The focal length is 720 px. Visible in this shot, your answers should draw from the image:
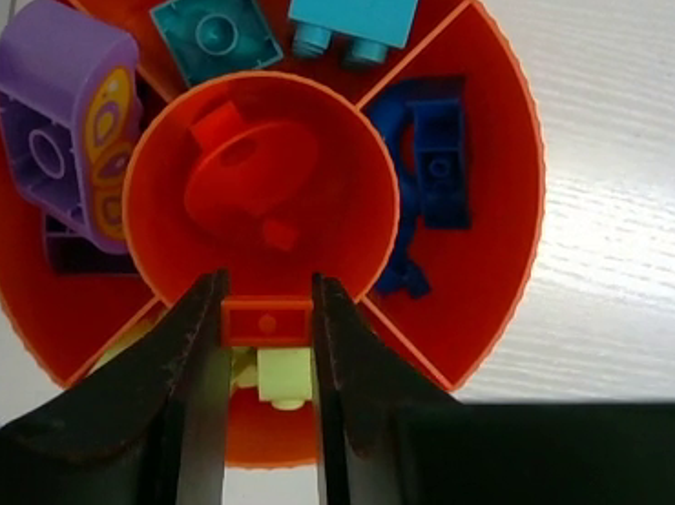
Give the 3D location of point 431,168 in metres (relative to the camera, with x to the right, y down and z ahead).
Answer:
(0.030, -0.027, 0.227)

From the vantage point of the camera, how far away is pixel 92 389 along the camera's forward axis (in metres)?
0.09

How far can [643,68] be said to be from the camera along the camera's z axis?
281 millimetres

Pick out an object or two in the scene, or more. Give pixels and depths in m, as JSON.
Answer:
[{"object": "small orange brick", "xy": [267, 321], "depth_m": 0.132}]

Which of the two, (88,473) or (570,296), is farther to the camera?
(570,296)

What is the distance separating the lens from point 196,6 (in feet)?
0.71

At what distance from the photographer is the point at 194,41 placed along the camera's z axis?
0.716ft

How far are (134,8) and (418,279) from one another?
0.12m

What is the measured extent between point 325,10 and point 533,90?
12.8 centimetres

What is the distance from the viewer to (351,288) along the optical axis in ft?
0.57

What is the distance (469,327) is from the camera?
0.684ft

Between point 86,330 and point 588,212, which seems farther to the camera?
point 588,212

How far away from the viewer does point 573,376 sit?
302 mm

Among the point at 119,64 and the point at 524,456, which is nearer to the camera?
the point at 524,456

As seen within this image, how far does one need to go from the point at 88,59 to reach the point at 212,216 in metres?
0.08

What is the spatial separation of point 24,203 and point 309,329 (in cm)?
10.7

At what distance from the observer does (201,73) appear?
22.1 centimetres

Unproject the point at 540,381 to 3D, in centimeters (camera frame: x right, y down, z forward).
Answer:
(8.3, 5.3, 30.1)
